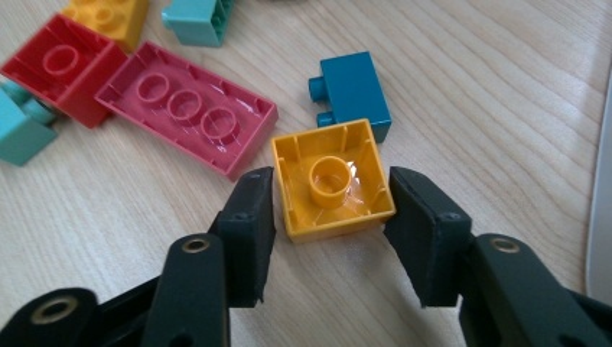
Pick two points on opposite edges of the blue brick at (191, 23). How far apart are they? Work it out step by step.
Physical span ≈ 2.7 cm
Edges: (163, 23), (227, 23)
Span in pixels = 227 - 163 = 64 px
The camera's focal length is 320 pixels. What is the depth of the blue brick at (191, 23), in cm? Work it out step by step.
Depth = focal length * physical span / span in pixels = 320 * 2.7 / 64 = 13.5 cm
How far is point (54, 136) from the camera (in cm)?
12.9
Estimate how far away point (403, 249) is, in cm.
8.2
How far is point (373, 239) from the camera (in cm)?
10.9
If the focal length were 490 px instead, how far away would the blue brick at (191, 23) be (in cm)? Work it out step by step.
Depth = focal length * physical span / span in pixels = 490 * 2.7 / 64 = 20.7 cm
